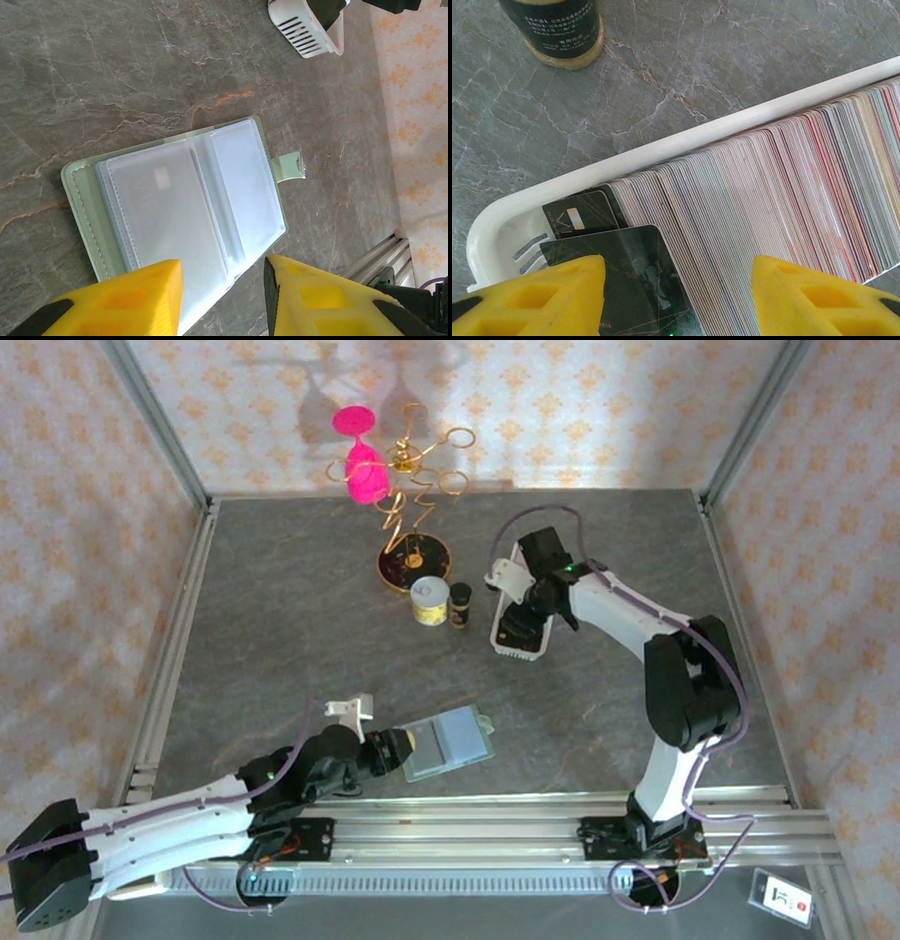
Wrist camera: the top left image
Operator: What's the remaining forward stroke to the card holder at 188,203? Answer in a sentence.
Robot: I'd say 6.1 cm.
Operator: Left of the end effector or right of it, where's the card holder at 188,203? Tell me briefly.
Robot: From what I can see, left.
